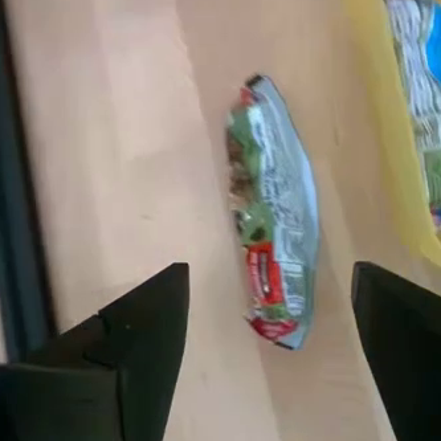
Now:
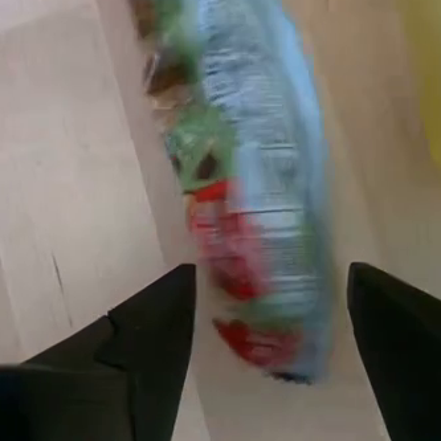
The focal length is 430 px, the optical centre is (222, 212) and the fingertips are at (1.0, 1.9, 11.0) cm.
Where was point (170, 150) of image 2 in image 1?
[236, 222]
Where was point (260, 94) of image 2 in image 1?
[289, 200]
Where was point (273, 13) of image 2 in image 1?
[302, 159]
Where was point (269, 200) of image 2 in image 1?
[287, 257]
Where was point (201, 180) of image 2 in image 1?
[254, 241]
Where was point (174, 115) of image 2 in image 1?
[241, 204]
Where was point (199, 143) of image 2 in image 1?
[254, 220]
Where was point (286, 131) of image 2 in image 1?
[299, 222]
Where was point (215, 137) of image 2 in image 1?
[265, 219]
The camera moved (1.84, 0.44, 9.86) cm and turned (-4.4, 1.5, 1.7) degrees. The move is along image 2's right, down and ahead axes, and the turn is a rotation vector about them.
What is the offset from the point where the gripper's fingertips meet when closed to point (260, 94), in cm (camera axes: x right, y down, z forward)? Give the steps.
Same point in image 1: (289, 200)
Lens distortion: small
With the camera's turn undone = (289, 200) rotated by (4.4, -1.5, -1.7) degrees = (277, 165)
Parallax in y = 165 - 94 = 71 px
Pixels from centre = 165 - 212 = -47 px
Depth = (focal length * move down - pixels from centre * move ahead) / parallax = (430 * 0.44 - (-47) * 9.86) / 71 = (189.2 - (-463.42)) / 71 = 652.62 / 71 = 9.2 cm
Right of the camera = (x - centre x) * depth / focal length = (260 - 222) * 9.2 / 430 = 0.8 cm
Down from the camera = (y - centre y) * depth / focal length = (94 - 212) * 9.2 / 430 = -2.5 cm
Offset = (right, down, depth) - fingertips = (0.8, -2.5, 9.2) - (1.0, 1.9, 11.0) = (-0.2, -4.4, -1.8) cm
Would the fingertips close on that exact spot? no
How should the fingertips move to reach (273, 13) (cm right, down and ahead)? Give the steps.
Same point in image 1: (302, 159)
Lens distortion: small
With the camera's turn undone = (302, 159) rotated by (4.4, -1.5, -1.7) degrees = (289, 123)
Parallax in y = 123 - 13 = 110 px
Pixels from centre = 123 - 212 = -89 px
Depth = (focal length * move down - pixels from centre * move ahead) / parallax = (430 * 0.44 - (-89) * 9.86) / 110 = (189.2 - (-877.54)) / 110 = 1066.74 / 110 = 9.7 cm
Right of the camera = (x - centre x) * depth / focal length = (273 - 222) * 9.7 / 430 = 1.2 cm
Down from the camera = (y - centre y) * depth / focal length = (13 - 212) * 9.7 / 430 = -4.5 cm
Offset = (right, down, depth) - fingertips = (1.2, -4.5, 9.7) - (1.0, 1.9, 11.0) = (0.2, -6.4, -1.3) cm
Would the fingertips close on that exact spot? no
